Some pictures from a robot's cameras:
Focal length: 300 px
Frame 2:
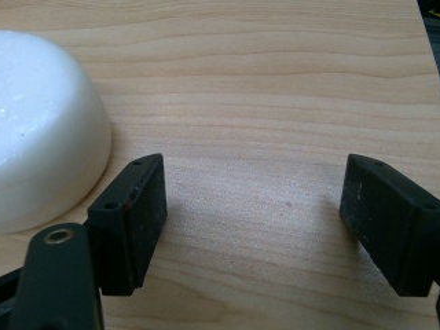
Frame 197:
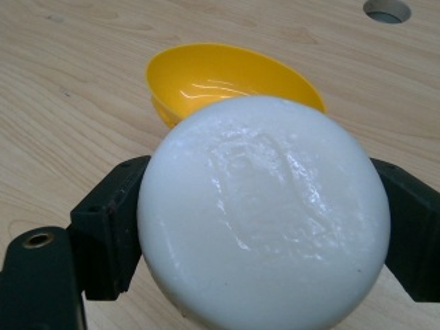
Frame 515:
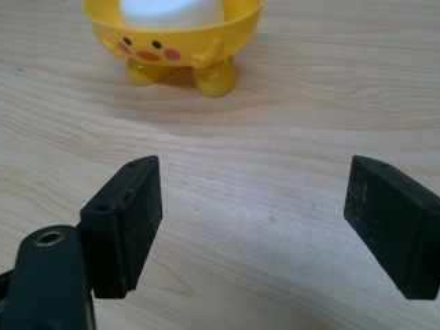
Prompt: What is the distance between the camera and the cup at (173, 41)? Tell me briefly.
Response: Around 6.8 inches.

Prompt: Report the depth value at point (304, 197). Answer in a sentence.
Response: It's about 6.2 inches away.

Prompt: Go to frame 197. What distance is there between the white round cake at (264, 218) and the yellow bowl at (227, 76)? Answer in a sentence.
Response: I get 7.1 inches.

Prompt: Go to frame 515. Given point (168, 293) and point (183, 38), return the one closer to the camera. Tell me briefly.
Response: Closer: point (168, 293)

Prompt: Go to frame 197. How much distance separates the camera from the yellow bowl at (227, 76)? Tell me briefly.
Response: About 8.8 inches from the camera.

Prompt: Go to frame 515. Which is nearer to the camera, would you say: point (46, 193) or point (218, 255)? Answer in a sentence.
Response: The nearer one is point (218, 255).

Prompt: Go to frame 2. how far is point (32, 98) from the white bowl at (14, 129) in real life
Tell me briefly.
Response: Approximately 0.4 inches.

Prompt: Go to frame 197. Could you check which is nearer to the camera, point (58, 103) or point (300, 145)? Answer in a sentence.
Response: Point (300, 145) is closer to the camera.

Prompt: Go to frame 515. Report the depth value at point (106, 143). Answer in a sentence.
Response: The depth is 8.1 inches.

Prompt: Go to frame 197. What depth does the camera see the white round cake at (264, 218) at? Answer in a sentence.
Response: It's about 2.4 inches away.

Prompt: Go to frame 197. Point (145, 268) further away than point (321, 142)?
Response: yes

